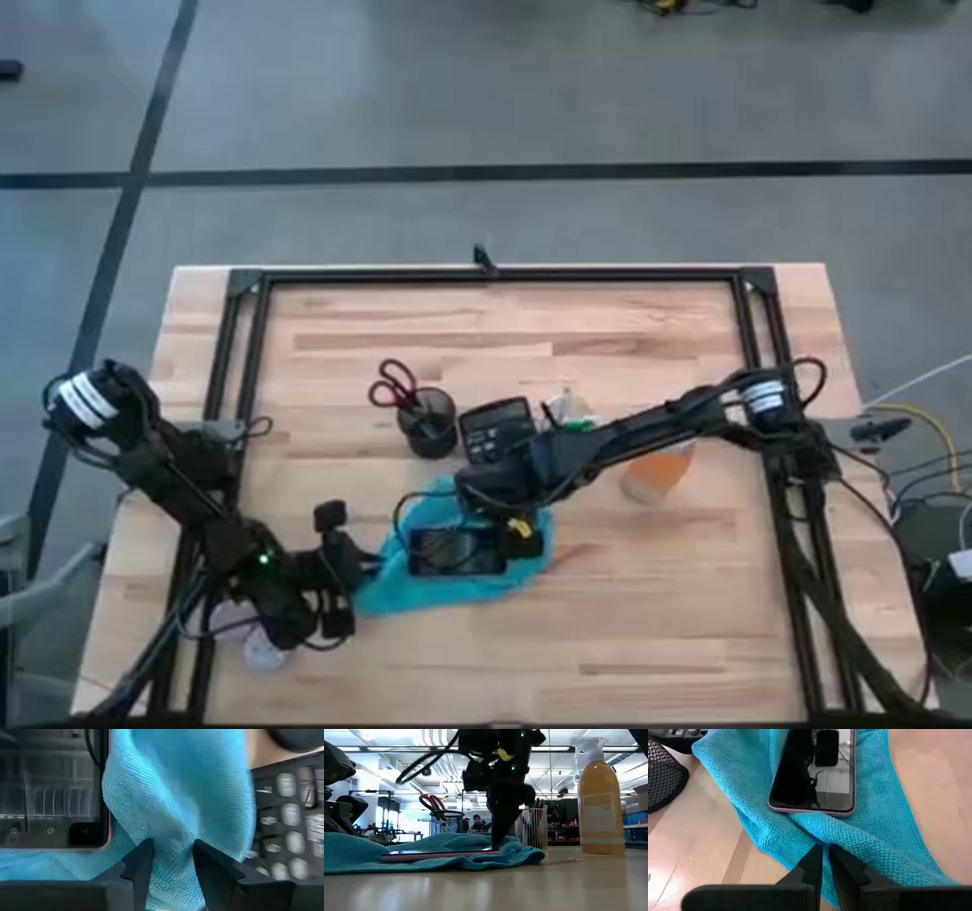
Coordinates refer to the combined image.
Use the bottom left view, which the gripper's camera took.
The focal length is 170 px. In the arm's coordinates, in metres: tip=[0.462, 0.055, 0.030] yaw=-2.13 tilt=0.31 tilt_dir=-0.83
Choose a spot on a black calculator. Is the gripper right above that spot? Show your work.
Black calculator: pixel (288, 820)
Where the gripper would land: (177, 848)
Gap right in the picture ≈ 0.083 m
Gap up in the picture ≈ 0.018 m
Picture right, in the arm's axes = (cos(yaw), sin(yaw)) = (cos(-2.13), sin(-2.13)) = (-0.531, -0.848)
Picture up, in the arm's axes = (-sin(yaw), cos(yaw)) = (0.848, -0.531)
Move = gap right × picture right + gap up × picture up = 0.083 × (-0.531, -0.848) + 0.018 × (0.848, -0.531) = (-0.029, -0.080) m
Target = tip + move = (0.462, 0.055) + (-0.029, -0.080) = (0.433, -0.025) m
Distance to move = √((-0.029)² + (-0.080)²) = 0.085 m
Lined up (within 0.02 m)? 0.085 ≥ 0.02, so no
